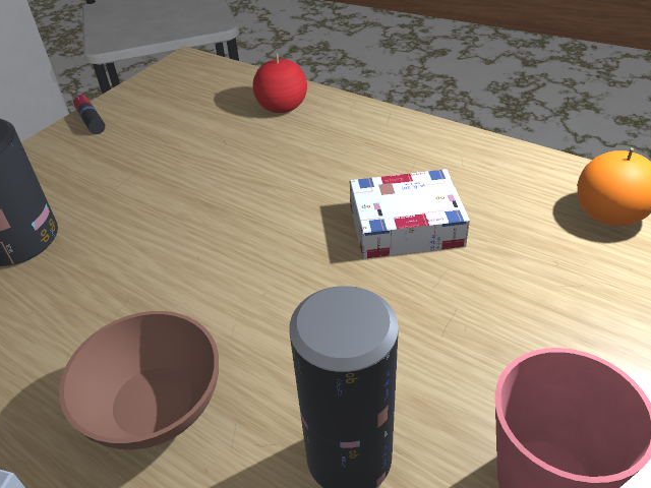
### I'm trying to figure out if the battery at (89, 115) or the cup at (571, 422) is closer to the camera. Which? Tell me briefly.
The cup sits closer.

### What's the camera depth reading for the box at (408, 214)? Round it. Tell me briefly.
Around 52 centimeters.

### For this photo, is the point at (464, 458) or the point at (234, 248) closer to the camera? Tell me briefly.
The point at (464, 458) is closer.

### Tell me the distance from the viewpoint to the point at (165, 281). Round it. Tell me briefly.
52 centimeters or so.

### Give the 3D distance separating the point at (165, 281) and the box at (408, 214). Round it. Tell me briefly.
Best guess: 21 centimeters.

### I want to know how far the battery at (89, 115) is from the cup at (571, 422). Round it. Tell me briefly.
Around 57 centimeters.

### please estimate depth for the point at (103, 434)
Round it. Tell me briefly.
That's 40 centimeters.

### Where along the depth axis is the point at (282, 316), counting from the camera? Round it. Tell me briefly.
Estimated at 48 centimeters.

